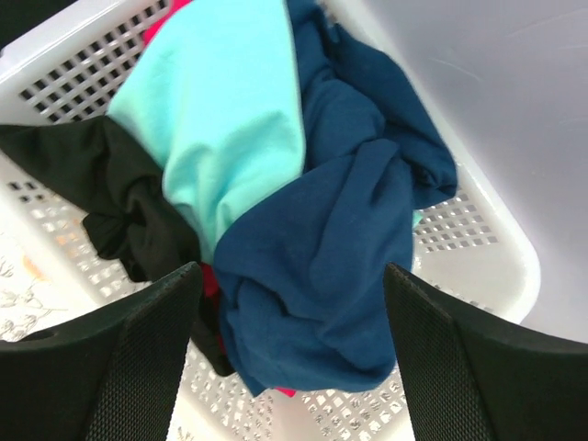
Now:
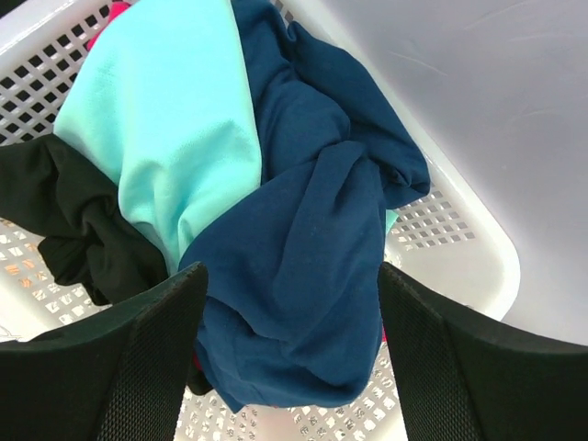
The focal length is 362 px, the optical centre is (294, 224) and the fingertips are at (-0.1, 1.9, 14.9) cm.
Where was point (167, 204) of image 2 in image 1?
[211, 187]
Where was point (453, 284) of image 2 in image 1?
[473, 286]
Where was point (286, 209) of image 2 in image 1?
[325, 197]
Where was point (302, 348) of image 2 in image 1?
[335, 330]
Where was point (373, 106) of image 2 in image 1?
[408, 107]
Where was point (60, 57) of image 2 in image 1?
[117, 44]
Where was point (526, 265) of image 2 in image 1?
[548, 270]
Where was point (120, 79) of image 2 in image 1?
[178, 67]
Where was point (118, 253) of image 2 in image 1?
[159, 230]
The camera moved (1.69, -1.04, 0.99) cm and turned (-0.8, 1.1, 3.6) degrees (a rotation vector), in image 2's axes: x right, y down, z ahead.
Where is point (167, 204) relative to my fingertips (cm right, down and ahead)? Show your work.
In image 1: (211, 187)
Lens distortion: small
Corrected for the turn = (211, 187) rotated by (0.8, -1.1, -3.6) degrees = (201, 187)
Shift in x = 201 - 167 = 34 px
Pixels from centre = 201 - 294 = -93 px
Depth = (focal length × move right - pixels from centre × move ahead) / shift = (362 × 1.69 - (-93) × 0.99) / 34 = (611.78 - (-92.07)) / 34 = 703.85 / 34 = 20.7 cm
Right of the camera = (x - centre x) × depth / focal length = (167 - 294) × 20.7 / 362 = -7.3 cm
Down from the camera = (y - centre y) × depth / focal length = (204 - 224) × 20.7 / 362 = -1.1 cm
Offset = (right, down, depth) - fingertips = (-7.3, -1.1, 20.7) - (-0.1, 1.9, 14.9) = (-7.2, -3.0, 5.8) cm
Is that point where the fingertips would close? no
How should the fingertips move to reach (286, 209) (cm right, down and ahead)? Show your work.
In image 1: (325, 197)
Lens distortion: small
Corrected for the turn = (325, 197) rotated by (0.8, -1.1, -3.6) degrees = (316, 190)
Shift in x = 316 - 286 = 30 px
Pixels from centre = 316 - 294 = 22 px
Depth = (focal length × move right - pixels from centre × move ahead) / shift = (362 × 1.69 - 22 × 0.99) / 30 = (611.78 - 21.78) / 30 = 590 / 30 = 19.7 cm
Right of the camera = (x - centre x) × depth / focal length = (286 - 294) × 19.7 / 362 = -0.4 cm
Down from the camera = (y - centre y) × depth / focal length = (209 - 224) × 19.7 / 362 = -0.8 cm
Offset = (right, down, depth) - fingertips = (-0.4, -0.8, 19.7) - (-0.1, 1.9, 14.9) = (-0.3, -2.7, 4.8) cm
Is that point where the fingertips would close? no
